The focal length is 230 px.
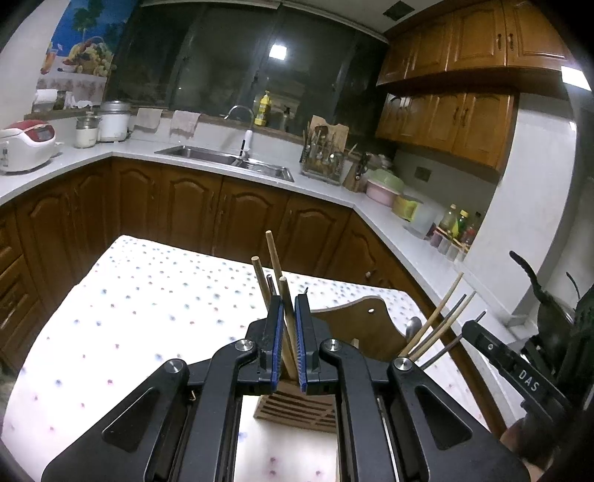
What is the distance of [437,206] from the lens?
1.21 meters

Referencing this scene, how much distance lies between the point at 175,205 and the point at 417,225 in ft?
4.16

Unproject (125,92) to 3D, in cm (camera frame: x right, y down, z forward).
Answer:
(-140.5, -132.7, 129.8)

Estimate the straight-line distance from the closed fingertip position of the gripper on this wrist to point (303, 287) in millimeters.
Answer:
374

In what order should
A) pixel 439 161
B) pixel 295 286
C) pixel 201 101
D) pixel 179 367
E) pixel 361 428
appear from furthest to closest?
pixel 201 101 → pixel 439 161 → pixel 295 286 → pixel 179 367 → pixel 361 428

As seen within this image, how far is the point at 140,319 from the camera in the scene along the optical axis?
28.8cm

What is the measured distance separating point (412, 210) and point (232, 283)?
104.5 centimetres

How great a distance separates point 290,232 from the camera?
1.27 metres

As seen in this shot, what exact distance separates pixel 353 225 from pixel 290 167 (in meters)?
0.71

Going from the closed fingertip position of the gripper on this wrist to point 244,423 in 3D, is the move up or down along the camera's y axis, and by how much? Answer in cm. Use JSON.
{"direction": "down", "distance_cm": 18.2}

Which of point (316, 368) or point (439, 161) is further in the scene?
point (439, 161)

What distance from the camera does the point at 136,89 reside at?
131.4 cm

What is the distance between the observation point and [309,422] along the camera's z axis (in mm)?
208

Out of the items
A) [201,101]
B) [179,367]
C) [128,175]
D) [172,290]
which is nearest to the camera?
[179,367]

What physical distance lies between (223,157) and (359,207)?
2.999 ft

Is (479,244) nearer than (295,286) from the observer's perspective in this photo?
No

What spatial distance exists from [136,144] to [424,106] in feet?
6.09

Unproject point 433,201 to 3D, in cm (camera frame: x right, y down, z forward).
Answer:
(95.8, -27.3, 125.2)

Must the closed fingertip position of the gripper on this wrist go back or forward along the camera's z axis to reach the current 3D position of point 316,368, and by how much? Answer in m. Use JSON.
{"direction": "back", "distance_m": 0.061}

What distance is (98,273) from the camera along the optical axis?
322 mm

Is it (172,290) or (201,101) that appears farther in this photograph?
(201,101)

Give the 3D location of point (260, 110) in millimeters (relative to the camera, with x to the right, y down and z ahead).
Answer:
(-174, -920, 1388)

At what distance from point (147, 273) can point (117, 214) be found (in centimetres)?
107.9

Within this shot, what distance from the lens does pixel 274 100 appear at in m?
1.52

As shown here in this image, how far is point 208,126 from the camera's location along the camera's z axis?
1428 millimetres

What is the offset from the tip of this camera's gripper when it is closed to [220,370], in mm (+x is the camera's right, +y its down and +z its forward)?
(-21, 7, -66)

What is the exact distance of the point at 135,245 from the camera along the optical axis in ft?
1.43
